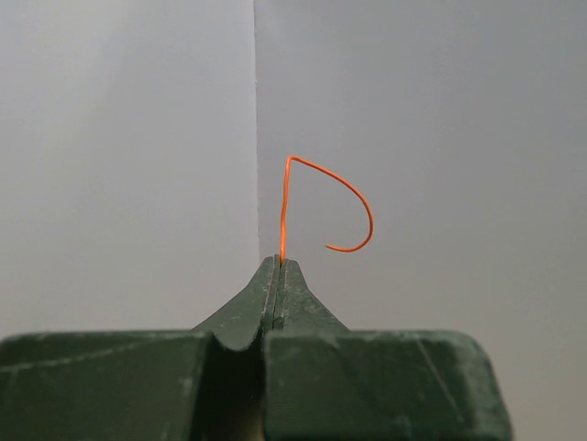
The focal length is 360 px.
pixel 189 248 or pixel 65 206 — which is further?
pixel 189 248

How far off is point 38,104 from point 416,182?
1.390 feet

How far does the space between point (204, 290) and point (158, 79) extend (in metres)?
0.282

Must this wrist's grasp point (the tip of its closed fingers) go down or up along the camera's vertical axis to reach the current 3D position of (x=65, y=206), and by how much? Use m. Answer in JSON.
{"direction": "up", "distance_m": 0.035}

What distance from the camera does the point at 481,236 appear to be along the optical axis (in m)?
0.448

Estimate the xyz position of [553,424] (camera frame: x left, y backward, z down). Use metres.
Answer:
(-0.346, -0.478, 0.266)

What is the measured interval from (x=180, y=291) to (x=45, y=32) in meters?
0.313

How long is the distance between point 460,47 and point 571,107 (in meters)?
0.134

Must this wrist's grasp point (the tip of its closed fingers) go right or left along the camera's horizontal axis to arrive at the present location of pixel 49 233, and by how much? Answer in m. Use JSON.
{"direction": "left", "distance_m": 0.232}

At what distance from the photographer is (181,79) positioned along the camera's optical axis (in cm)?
44.3

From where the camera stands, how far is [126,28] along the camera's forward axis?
0.385 m

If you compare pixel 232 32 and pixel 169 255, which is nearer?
pixel 169 255

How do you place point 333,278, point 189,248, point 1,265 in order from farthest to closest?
point 333,278
point 189,248
point 1,265

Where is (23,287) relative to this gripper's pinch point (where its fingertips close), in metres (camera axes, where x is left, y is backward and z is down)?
(0.247, -0.179, 0.041)

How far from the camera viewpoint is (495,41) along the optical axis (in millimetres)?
393

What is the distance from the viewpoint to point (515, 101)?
1.305 ft

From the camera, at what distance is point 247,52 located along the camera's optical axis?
524mm

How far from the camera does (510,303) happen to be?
45.4 centimetres

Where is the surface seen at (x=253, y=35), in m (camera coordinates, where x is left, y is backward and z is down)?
(0.063, -0.530, -0.282)

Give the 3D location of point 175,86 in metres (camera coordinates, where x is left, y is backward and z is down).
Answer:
(0.148, -0.438, -0.170)

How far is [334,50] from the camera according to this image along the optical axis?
1.573ft

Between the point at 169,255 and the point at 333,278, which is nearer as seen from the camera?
the point at 169,255

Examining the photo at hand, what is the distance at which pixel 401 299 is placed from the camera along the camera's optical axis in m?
0.518

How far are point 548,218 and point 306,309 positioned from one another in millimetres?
429

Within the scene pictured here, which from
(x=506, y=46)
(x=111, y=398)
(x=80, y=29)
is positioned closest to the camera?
(x=111, y=398)

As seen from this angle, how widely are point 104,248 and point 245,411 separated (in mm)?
380

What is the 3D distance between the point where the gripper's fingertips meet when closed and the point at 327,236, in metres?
0.400
